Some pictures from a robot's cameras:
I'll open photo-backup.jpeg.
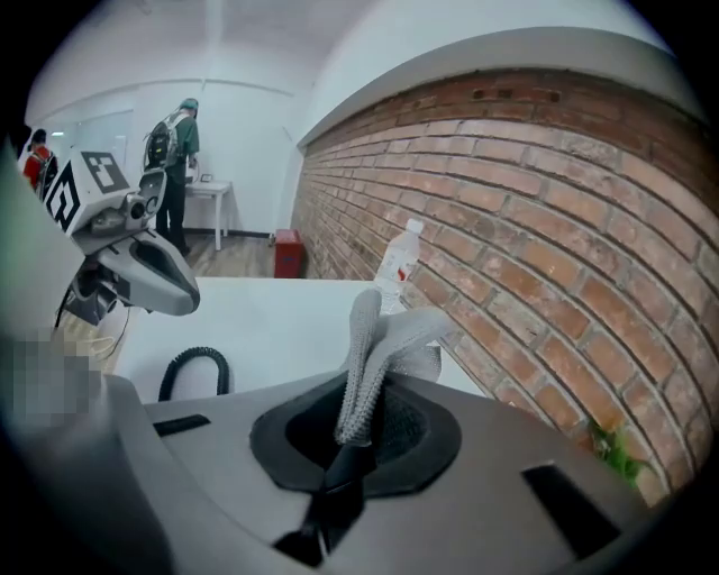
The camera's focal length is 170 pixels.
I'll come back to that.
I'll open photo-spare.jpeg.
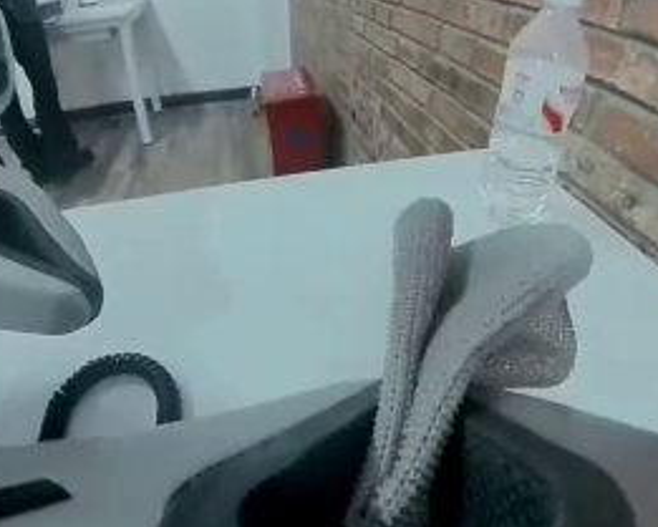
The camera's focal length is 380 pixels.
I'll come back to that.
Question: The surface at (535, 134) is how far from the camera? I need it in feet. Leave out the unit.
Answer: 0.9

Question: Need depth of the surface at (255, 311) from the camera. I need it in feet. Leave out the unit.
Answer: 1.0

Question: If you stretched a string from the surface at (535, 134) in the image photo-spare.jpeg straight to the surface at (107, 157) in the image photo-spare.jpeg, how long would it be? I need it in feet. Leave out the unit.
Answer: 7.8

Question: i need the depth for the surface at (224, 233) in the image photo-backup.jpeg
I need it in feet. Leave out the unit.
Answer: 6.8

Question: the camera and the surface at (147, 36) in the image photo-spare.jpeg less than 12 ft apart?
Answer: Yes

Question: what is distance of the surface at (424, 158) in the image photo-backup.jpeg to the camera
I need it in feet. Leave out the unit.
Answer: 1.3

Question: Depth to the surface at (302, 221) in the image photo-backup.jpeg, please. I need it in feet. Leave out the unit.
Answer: 5.3

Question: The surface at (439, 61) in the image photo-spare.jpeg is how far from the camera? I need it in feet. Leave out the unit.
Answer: 1.9

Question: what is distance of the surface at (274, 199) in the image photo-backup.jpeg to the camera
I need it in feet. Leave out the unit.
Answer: 7.0

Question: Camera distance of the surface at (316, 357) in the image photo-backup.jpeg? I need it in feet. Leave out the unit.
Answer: 0.8

